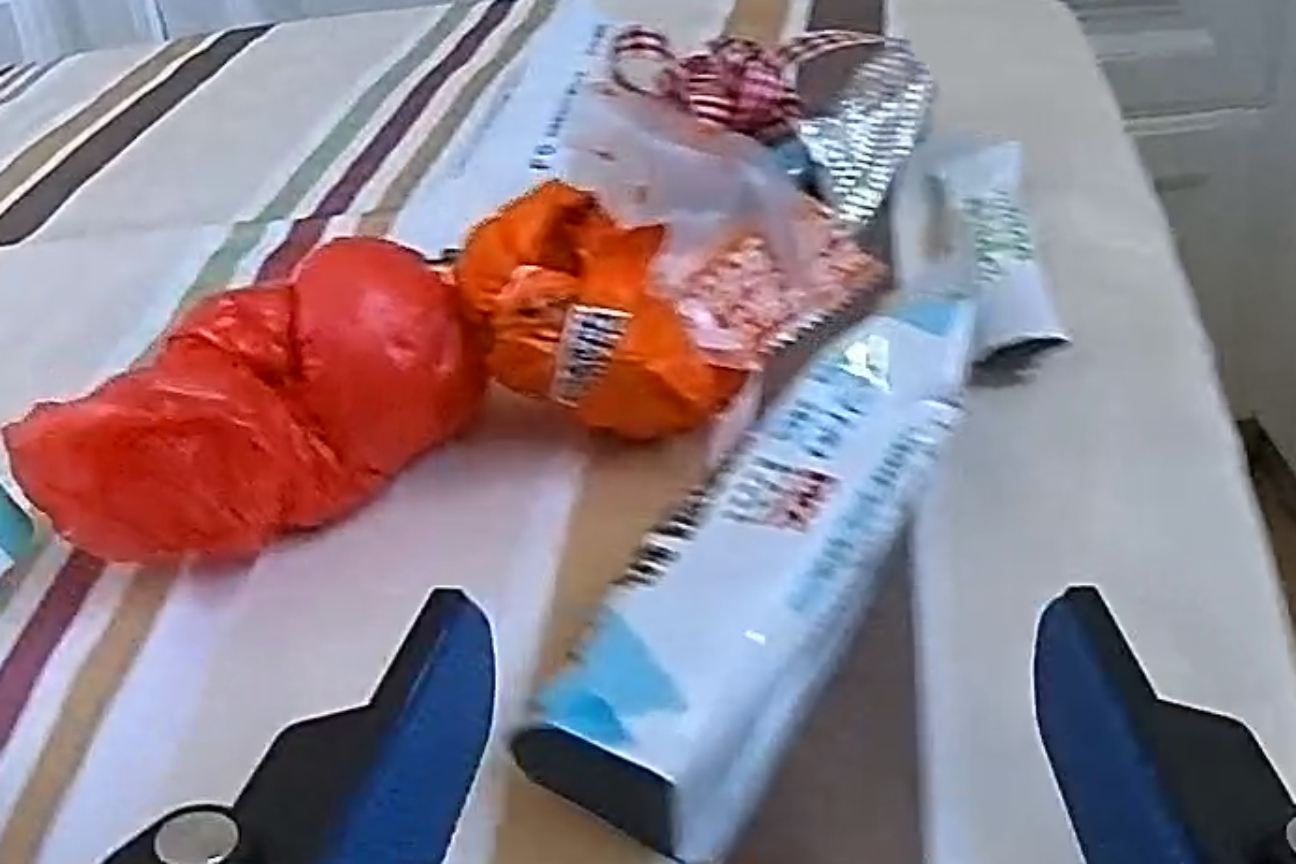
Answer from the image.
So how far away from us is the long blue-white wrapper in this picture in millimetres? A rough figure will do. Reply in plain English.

The distance between the lens and the long blue-white wrapper is 154 mm.

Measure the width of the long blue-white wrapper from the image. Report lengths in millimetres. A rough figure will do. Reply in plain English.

The width of the long blue-white wrapper is 30 mm.

